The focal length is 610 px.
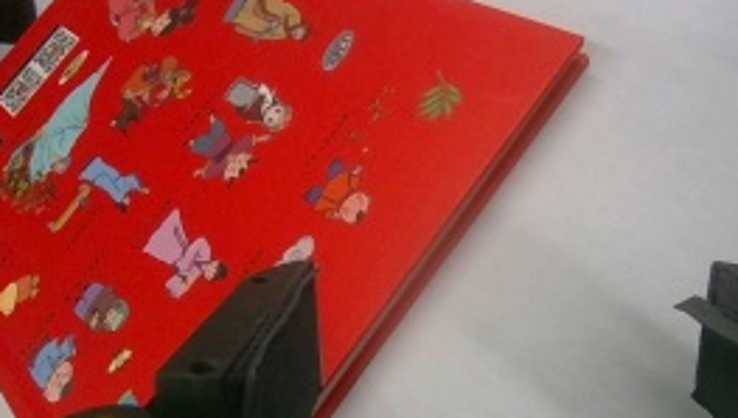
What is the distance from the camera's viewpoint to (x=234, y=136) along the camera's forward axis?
200mm

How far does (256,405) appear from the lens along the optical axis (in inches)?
2.84

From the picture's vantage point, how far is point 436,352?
143mm

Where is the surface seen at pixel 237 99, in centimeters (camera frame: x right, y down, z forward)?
(-4.1, -3.5, 20.7)

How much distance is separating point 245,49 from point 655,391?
168 millimetres

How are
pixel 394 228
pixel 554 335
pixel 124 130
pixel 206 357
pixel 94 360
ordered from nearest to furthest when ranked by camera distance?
1. pixel 206 357
2. pixel 554 335
3. pixel 394 228
4. pixel 94 360
5. pixel 124 130

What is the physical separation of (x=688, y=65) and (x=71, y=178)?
20.4 centimetres

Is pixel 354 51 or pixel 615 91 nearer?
pixel 615 91

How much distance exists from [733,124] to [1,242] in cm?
23.9

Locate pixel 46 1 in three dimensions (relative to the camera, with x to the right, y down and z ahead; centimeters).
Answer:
(-15.6, -10.1, 33.3)

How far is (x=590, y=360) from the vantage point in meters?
0.124

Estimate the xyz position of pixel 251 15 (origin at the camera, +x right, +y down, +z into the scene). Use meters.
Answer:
(-0.040, -0.067, 0.225)

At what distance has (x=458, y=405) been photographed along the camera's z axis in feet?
0.440

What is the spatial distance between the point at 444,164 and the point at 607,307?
0.054m

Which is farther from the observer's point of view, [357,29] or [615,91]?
[357,29]

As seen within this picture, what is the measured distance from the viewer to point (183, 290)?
0.593ft

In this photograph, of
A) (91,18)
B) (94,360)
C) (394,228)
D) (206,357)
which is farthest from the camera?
(91,18)

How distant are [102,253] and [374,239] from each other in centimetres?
9.9

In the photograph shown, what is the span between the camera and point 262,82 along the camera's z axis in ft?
0.672

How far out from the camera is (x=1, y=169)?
0.259 m

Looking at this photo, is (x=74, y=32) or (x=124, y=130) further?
(x=74, y=32)

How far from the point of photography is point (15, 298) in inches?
8.55

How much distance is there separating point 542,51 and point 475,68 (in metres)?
0.019
